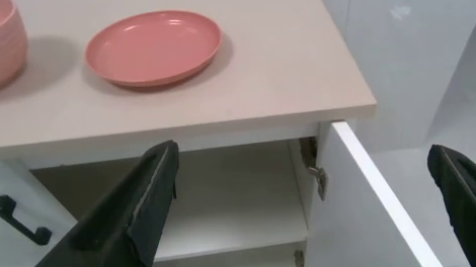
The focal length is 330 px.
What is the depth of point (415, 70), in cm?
114.9
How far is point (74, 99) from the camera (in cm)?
38.4
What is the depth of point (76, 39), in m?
0.445
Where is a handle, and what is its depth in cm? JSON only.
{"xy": [6, 203], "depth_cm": 42.9}
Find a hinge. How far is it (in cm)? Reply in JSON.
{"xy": [308, 142], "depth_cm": 47.7}
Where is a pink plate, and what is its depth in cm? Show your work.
Pixel: (155, 47)
Endpoints: (86, 58), (220, 39)
Size in the image = √((220 - 86)² + (58 - 39)²) = 135 px
Physical size ≈ 16.7 cm
Depth = focal length · physical size / size in the image = 330 · 16.7 / 135 = 40.8 cm
